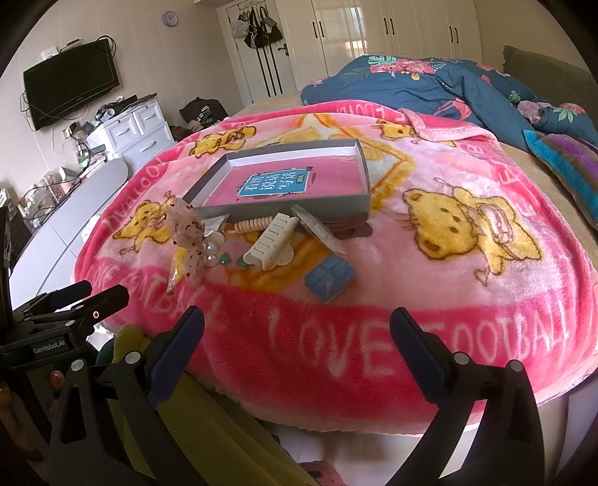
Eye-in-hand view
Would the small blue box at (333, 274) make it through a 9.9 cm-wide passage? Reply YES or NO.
YES
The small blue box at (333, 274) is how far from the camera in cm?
21.4 cm
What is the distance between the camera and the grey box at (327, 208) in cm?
29.5 cm
